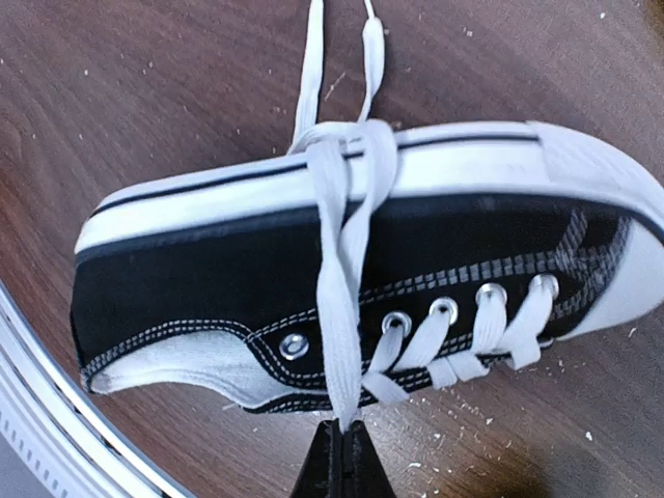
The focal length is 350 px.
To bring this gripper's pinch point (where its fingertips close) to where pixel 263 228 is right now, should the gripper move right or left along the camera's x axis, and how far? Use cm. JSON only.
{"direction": "left", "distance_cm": 2.1}

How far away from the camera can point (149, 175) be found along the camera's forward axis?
17.1 cm

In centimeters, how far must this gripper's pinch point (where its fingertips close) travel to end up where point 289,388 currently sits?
2.4

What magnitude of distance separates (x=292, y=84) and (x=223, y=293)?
119 mm

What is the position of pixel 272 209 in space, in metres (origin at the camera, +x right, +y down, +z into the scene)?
(-0.017, -0.010, 0.092)

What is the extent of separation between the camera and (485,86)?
0.160 metres

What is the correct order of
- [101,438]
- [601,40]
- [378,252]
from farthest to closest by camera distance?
[101,438], [601,40], [378,252]

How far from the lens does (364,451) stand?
7.3 centimetres

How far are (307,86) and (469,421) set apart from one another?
0.193 metres

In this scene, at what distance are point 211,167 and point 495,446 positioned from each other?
21.4 cm

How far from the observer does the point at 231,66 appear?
0.554 ft

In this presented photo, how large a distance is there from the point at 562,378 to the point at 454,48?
189 mm

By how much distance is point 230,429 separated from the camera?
16.8 centimetres

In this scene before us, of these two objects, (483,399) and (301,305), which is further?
(483,399)

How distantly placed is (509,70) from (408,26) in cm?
6.0

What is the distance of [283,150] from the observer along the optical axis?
0.167m

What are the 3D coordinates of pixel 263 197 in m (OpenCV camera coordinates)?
(-0.020, -0.013, 0.094)

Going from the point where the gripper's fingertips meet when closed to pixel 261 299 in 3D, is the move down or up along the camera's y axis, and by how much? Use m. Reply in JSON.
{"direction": "up", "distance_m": 0.040}

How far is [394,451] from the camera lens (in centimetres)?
16.3

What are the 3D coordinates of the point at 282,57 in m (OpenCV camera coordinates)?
(-0.029, -0.100, 0.167)

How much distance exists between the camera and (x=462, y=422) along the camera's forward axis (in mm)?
161

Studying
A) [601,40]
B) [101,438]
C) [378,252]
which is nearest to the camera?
[378,252]

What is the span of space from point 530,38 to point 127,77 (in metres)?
0.243

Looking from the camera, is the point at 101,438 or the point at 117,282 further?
the point at 101,438

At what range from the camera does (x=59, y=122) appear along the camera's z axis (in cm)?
17.7

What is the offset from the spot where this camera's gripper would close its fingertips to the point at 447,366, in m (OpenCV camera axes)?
(0.034, -0.016, 0.012)
